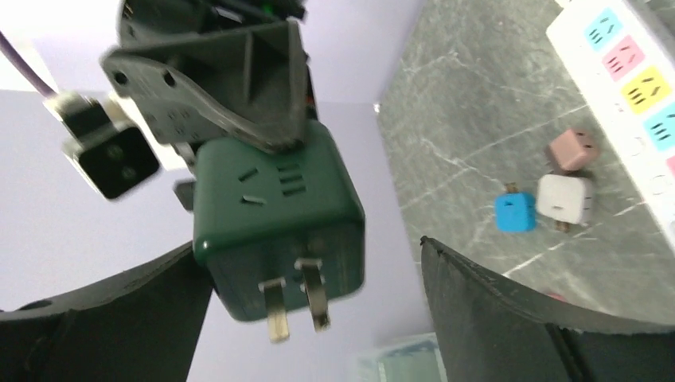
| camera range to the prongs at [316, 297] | 0.118 m |
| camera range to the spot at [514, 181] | 0.527 m |
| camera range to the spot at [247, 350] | 0.674 m |
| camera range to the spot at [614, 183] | 0.381 m |
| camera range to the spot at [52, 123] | 0.857 m |
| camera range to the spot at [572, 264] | 0.433 m |
